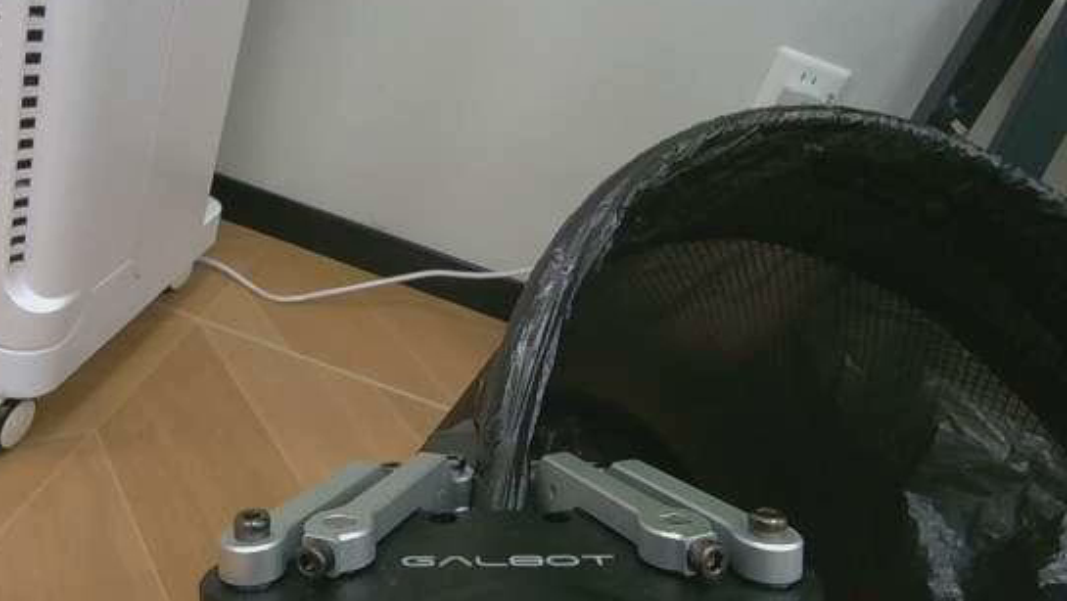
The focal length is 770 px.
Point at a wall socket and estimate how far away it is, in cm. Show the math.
Pixel: (799, 79)
Opposite edges: (769, 76), (839, 101)
Apparent size = sqrt((839 - 769)^2 + (101 - 76)^2) = 74 px
Physical size ≈ 8.1 cm
Distance from the camera = focal length * physical size / apparent size = 770 * 8.1 / 74 = 84.3 cm
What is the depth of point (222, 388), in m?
0.721
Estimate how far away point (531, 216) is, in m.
0.956
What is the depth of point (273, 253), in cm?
97.5
